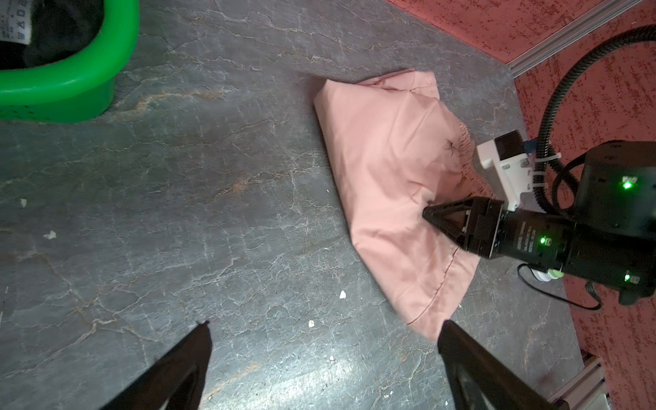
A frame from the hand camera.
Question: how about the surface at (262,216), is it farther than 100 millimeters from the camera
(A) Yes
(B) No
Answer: A

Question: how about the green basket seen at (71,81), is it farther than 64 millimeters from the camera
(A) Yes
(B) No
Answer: A

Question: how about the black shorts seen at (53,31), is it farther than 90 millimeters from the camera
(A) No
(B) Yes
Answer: B

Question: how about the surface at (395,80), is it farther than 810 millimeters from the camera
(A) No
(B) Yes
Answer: A

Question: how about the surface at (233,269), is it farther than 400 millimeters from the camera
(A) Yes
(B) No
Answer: B

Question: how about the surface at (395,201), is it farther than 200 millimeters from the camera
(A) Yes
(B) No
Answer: A

